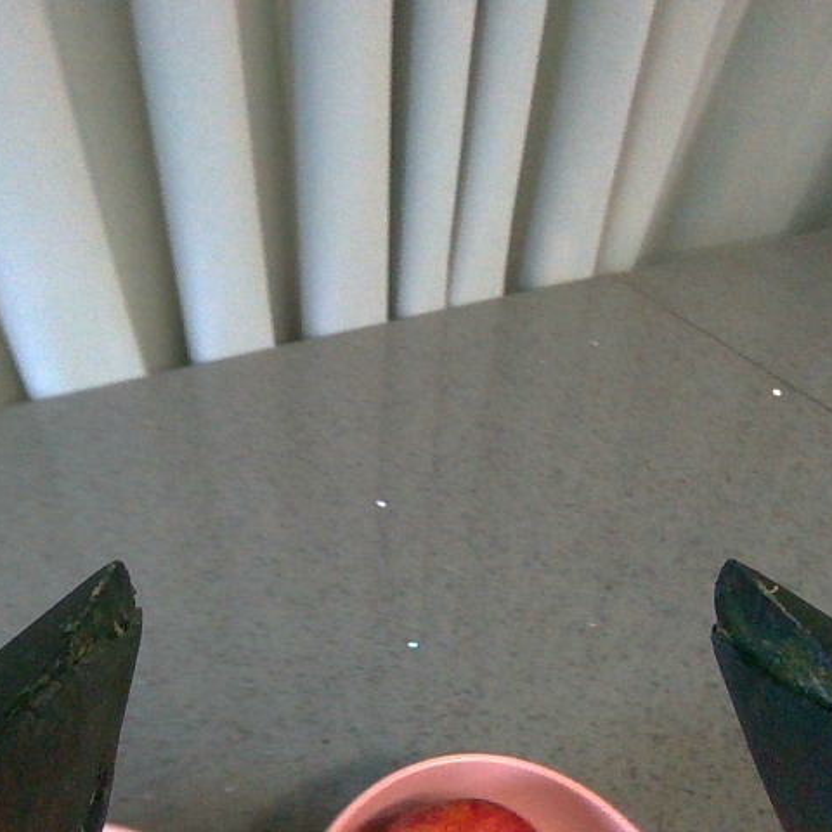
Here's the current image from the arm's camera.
1. Which way to the bowl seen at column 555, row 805 from the tool tip, left or right?
right
2. What's the distance from my viewpoint to the bowl (cm)? Number only.
24.7
3. What is the up/down distance the TCP must travel in the tool frame to align with the bowl (cm)? Number only. Use signs: + is up.
-17.2
